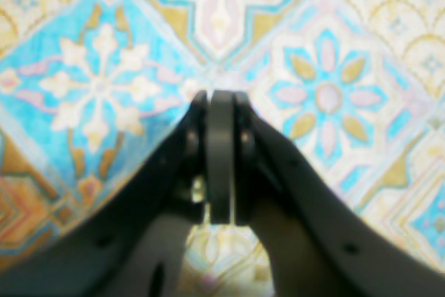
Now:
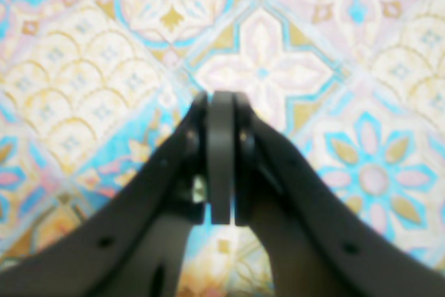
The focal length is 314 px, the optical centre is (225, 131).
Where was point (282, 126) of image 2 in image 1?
[240, 36]
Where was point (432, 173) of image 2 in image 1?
[383, 94]
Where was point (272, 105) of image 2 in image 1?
[231, 13]
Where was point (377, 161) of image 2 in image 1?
[333, 80]
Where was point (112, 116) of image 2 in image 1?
[39, 8]
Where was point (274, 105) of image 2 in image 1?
[233, 13]
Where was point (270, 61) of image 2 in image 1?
out of view
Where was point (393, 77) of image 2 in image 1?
out of view
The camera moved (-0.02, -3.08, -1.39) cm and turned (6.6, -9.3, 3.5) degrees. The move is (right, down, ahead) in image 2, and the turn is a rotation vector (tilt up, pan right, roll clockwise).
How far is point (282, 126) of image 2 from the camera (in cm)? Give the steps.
Same point in image 1: (240, 36)
Lens distortion: small
Without the rotation = (240, 36) rotated by (-6.6, 9.3, -3.5) degrees = (286, 71)
Disparity in y = 71 - 126 = -55 px
Pixels from centre = 71 - 131 = -60 px
Depth = (focal length * move down - pixels from centre * move ahead) / disparity = (314 * (-3.08) - (-60) * (-1.39)) / (-55) = (-967.12 - 83.4) / (-55) = -1050.52 / (-55) = 19.1 cm
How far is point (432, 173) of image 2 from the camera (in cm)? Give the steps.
Same point in image 1: (383, 94)
Lens distortion: small
Without the rotation = (383, 94) rotated by (-6.6, 9.3, -3.5) degrees = (450, 116)
Disparity in y = 116 - 173 = -57 px
Pixels from centre = 116 - 131 = -15 px
Depth = (focal length * move down - pixels from centre * move ahead) / disparity = (314 * (-3.08) - (-15) * (-1.39)) / (-57) = (-967.12 - 20.85) / (-57) = -987.97 / (-57) = 17.3 cm
